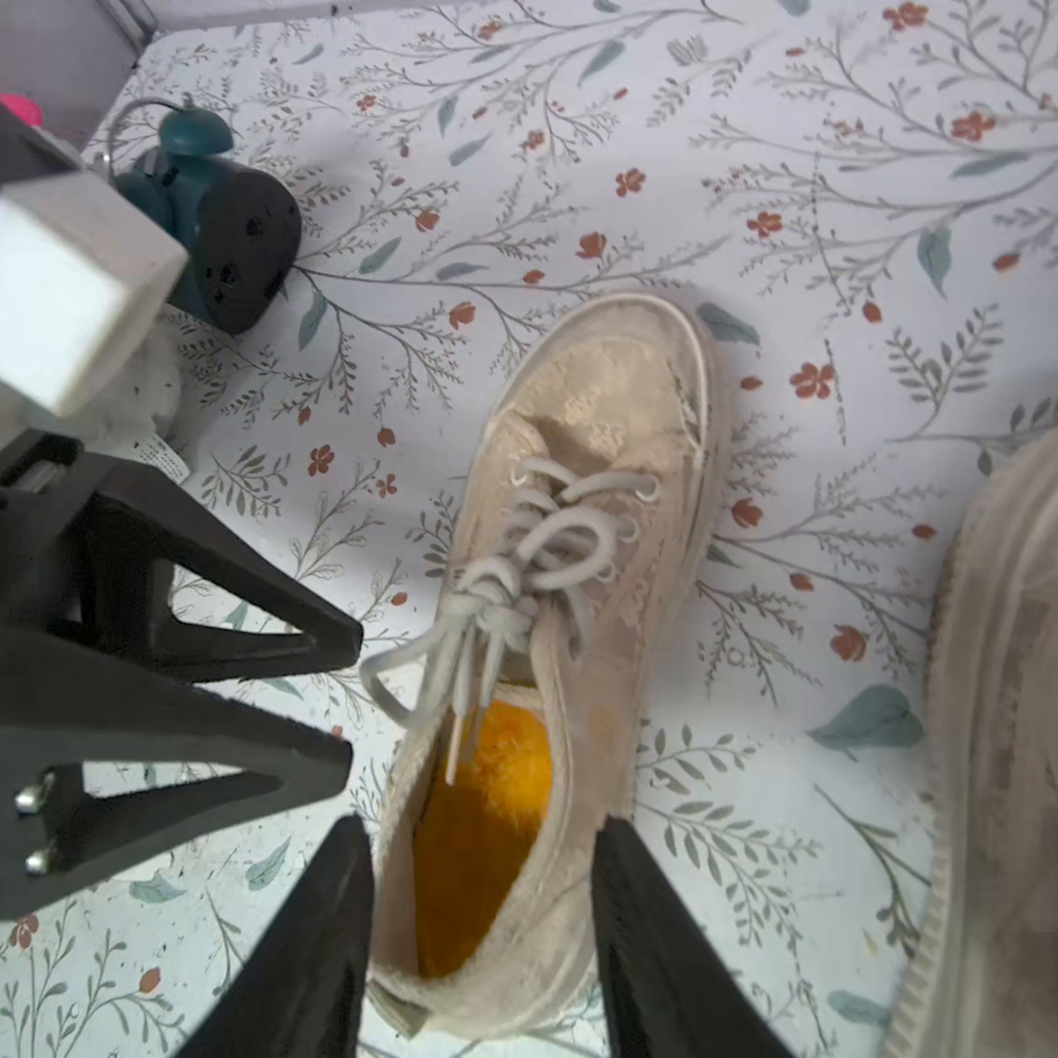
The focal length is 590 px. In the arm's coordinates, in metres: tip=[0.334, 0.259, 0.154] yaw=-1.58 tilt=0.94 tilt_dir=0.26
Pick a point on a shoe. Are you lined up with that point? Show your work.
Shoe: at (638, 450)
Going straight down, the gripper lands at: (572, 837)
Error right in the image ≈ 0.026 m
Error up in the image ≈ 0.112 m
Image right, in the arm's axes = (cos(yaw), sin(yaw)) = (cos(-1.58), sin(-1.58)) = (-0.009, -1.000)
Image up, in the arm's axes = (-sin(yaw), cos(yaw)) = (1.000, -0.009)
Move = error right * image right + error up * image up = 0.026 * (-0.009, -1.000) + 0.112 * (1.000, -0.009) = (0.112, -0.027) m
New position = tip + move = (0.334, 0.259) + (0.112, -0.027) = (0.446, 0.232) m
Distance to move = sqrt(0.112^2 + (-0.027)^2) = 0.115 m
Lined up (within 0.02 m)? 0.115 >= 0.02, so no
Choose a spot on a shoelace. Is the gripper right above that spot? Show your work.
Shoelace: at (562, 541)
Going straight down, the gripper lands at: (572, 837)
Error right in the image ≈ 0.002 m
Error up in the image ≈ 0.074 m
Image right, in the arm's axes = (cos(yaw), sin(yaw)) = (cos(-1.58), sin(-1.58)) = (-0.009, -1.000)
Image up, in the arm's axes = (-sin(yaw), cos(yaw)) = (1.000, -0.009)
Move = error right * image right + error up * image up = 0.002 * (-0.009, -1.000) + 0.074 * (1.000, -0.009) = (0.074, -0.003) m
New position = tip + move = (0.334, 0.259) + (0.074, -0.003) = (0.408, 0.256) m
Distance to move = sqrt(0.074^2 + (-0.003)^2) = 0.074 m
Lined up (within 0.02 m)? 0.074 >= 0.02, so no
